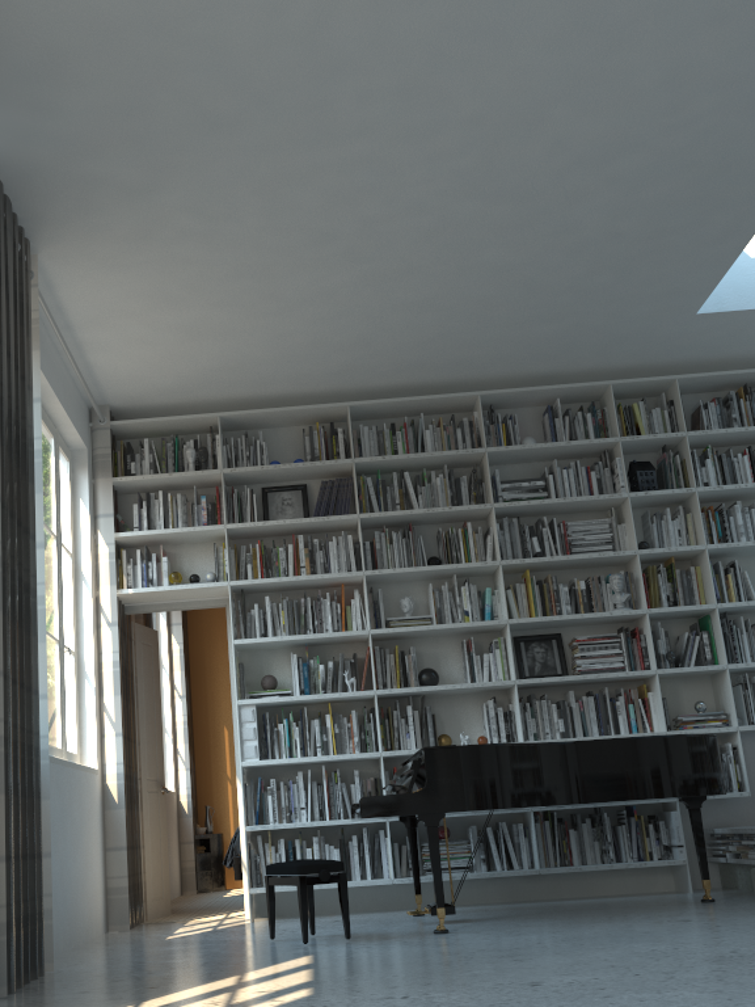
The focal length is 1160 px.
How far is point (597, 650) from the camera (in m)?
7.188
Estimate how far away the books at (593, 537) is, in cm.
737.9
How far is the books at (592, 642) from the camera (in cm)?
720.8
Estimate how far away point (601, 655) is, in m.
7.176
